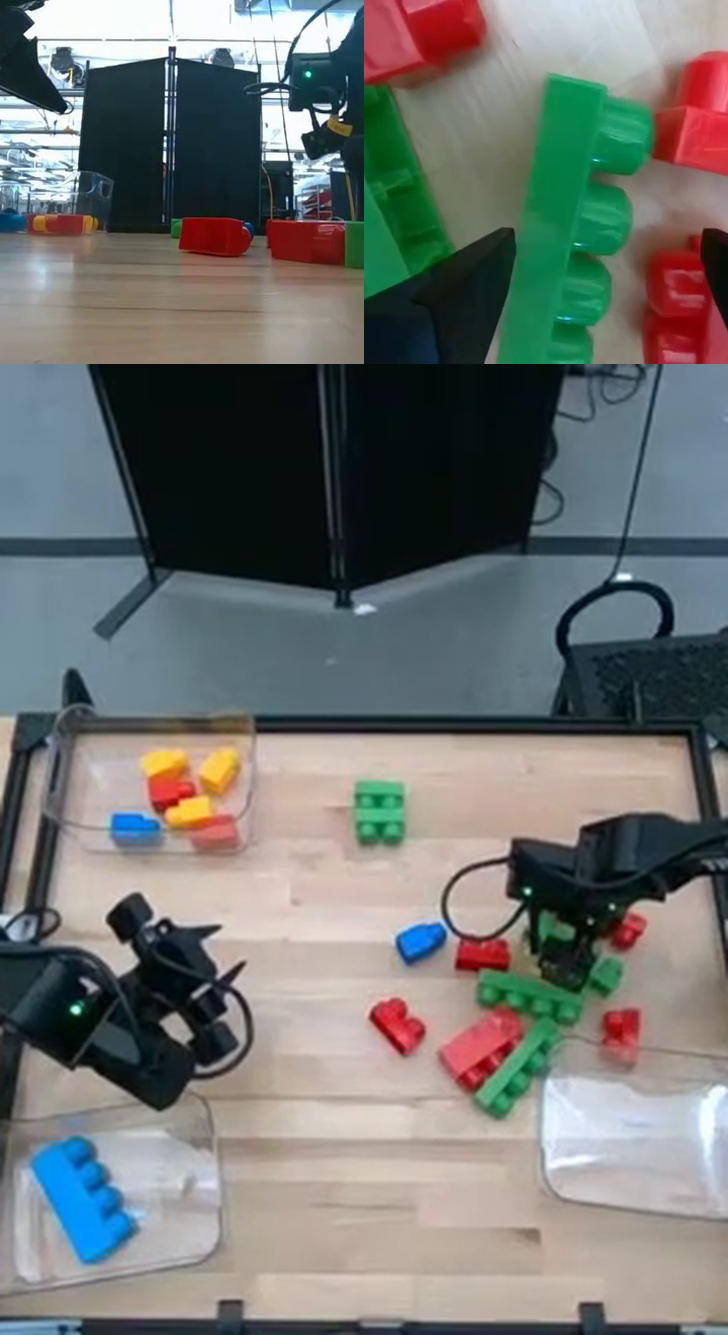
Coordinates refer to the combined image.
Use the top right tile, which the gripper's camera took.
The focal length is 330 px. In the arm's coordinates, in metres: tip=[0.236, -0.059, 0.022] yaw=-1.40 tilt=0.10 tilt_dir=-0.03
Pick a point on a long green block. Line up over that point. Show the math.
Long green block: pixel (575, 223)
Going straight down, the gripper lands at: (607, 231)
Offset right in the picture ≈ -0.012 m
Offset up in the picture ≈ 0.006 m
Picture right, in the arm's axes = (cos(yaw), sin(yaw)) = (cos(-1.40), sin(-1.40)) = (0.170, -0.985)
Picture up, in the arm's axes = (-sin(yaw), cos(yaw)) = (0.985, 0.170)
Move = offset right · picture right + offset up · picture up = -0.012 · (0.170, -0.985) + 0.006 · (0.985, 0.170) = (0.004, 0.013) m
New position = tip + move = (0.236, -0.059) + (0.004, 0.013) = (0.240, -0.046) m
Distance to move = √(0.004² + 0.013²) = 0.014 m
Lined up already (within 0.02 m)? 0.014 < 0.02, so yes
